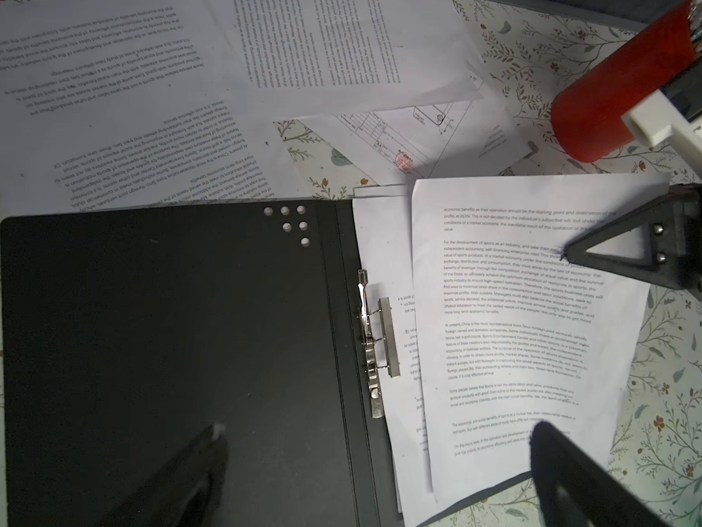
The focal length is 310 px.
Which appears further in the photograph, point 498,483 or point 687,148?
point 498,483

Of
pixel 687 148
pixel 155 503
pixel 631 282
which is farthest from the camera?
pixel 631 282

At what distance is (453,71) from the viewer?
37.1cm

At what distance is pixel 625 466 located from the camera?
0.351 meters

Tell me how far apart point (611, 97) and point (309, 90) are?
34.7 centimetres

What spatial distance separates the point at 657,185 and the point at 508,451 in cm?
27.6

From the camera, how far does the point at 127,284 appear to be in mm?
264

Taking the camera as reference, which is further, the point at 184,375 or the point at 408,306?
the point at 408,306

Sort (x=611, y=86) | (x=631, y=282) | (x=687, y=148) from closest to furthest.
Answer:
(x=687, y=148)
(x=631, y=282)
(x=611, y=86)

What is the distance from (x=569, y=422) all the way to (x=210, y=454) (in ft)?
1.304

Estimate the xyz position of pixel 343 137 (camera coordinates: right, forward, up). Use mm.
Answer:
(-6, 329, 125)

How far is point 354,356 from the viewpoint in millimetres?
294

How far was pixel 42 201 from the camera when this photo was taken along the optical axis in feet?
0.861

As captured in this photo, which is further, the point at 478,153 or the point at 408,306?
the point at 478,153

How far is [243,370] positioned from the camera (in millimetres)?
271

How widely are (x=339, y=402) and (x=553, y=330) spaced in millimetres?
230

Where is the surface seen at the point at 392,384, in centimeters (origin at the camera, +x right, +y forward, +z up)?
(4.2, 29.7, -11.0)

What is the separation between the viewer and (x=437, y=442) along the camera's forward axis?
0.300 m

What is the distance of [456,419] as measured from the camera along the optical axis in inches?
12.11

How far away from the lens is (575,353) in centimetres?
30.6

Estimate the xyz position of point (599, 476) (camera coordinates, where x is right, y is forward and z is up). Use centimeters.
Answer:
(5.7, 6.6, -4.6)

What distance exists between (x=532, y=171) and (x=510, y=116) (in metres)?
0.073

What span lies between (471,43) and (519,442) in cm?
45.7
